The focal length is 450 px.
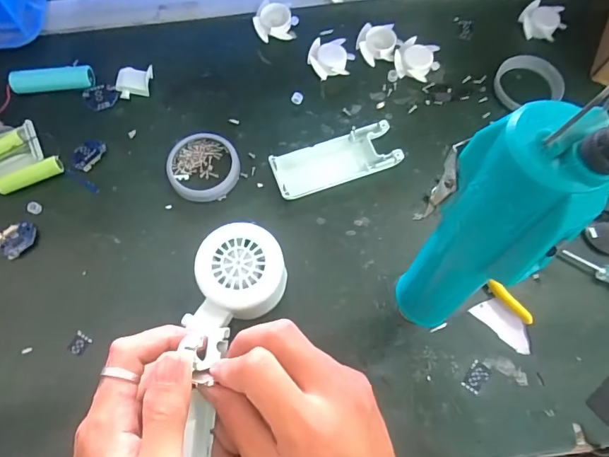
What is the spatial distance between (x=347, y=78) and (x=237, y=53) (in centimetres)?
10.4

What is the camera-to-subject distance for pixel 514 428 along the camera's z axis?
0.992 feet

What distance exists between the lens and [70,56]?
1.334ft

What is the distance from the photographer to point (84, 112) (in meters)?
0.39

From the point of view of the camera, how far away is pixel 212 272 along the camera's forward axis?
0.29 metres

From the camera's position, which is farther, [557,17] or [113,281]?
[557,17]

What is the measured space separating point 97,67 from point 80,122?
58 millimetres

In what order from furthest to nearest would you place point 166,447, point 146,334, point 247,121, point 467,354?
point 247,121
point 467,354
point 146,334
point 166,447

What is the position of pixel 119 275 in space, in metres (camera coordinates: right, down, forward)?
(-0.144, 0.036, 0.345)

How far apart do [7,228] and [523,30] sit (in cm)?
48.8

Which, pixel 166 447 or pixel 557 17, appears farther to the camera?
pixel 557 17

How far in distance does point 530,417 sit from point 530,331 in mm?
59

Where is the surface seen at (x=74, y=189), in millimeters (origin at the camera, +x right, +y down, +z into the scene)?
(-187, -31, 363)

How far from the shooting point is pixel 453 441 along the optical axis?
11.77 inches

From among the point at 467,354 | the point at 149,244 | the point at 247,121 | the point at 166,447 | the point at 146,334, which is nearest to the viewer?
the point at 166,447

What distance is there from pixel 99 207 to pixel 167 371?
0.573 ft

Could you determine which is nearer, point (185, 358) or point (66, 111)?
point (185, 358)

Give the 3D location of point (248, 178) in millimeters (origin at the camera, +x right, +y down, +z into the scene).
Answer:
(-47, -41, 369)

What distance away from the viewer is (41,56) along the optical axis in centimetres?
40.2

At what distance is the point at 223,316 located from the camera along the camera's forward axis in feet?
0.97

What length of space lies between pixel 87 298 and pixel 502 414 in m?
0.31

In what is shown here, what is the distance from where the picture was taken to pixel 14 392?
0.31 m

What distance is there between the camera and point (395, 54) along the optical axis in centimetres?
40.4
